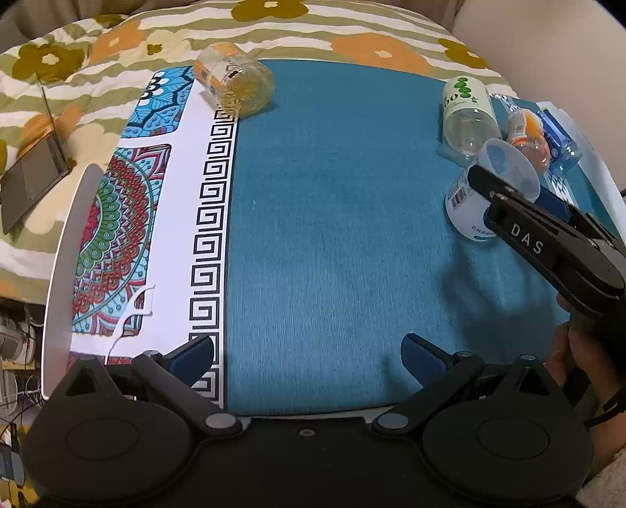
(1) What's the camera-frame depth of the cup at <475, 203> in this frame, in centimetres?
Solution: 19 centimetres
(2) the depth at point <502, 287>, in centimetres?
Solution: 22 centimetres
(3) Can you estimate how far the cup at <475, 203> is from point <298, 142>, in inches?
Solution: 7 inches
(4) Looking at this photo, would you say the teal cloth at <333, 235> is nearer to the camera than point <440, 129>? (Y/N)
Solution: Y
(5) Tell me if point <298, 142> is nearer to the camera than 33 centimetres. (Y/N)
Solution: Y
